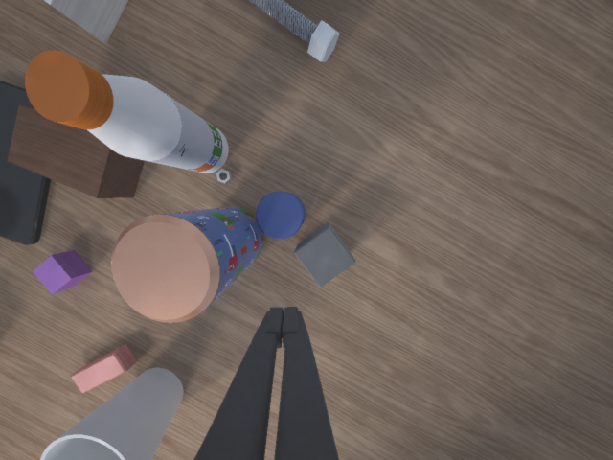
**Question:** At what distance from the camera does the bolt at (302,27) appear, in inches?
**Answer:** I'd estimate 8.4 in.

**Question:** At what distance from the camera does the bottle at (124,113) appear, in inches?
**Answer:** I'd estimate 5.1 in.

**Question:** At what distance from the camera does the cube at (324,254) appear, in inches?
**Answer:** I'd estimate 8.5 in.

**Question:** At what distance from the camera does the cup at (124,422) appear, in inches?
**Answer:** I'd estimate 8.4 in.

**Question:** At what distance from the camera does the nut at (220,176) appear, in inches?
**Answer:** I'd estimate 9.8 in.

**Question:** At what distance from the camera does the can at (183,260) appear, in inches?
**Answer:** I'd estimate 5.4 in.

